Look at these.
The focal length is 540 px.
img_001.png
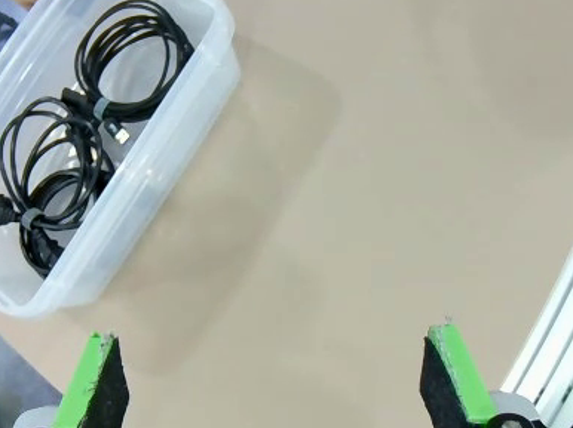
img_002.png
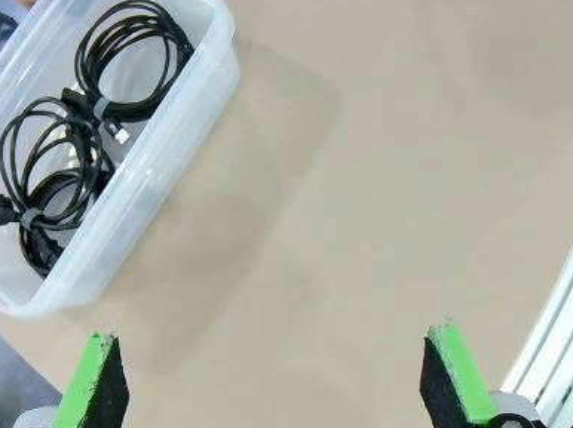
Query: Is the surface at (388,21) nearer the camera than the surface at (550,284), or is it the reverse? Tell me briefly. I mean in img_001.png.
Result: Going with the surface at (550,284).
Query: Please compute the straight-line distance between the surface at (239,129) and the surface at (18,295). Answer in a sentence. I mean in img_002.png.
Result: It's about 27.0 centimeters.
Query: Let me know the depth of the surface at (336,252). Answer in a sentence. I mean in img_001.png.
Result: Its depth is about 47.8 centimeters.
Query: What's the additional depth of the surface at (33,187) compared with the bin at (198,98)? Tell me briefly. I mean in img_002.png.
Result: Approximately 8.7 centimeters.
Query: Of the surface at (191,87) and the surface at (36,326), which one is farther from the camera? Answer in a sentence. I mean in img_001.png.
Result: It's the surface at (36,326).
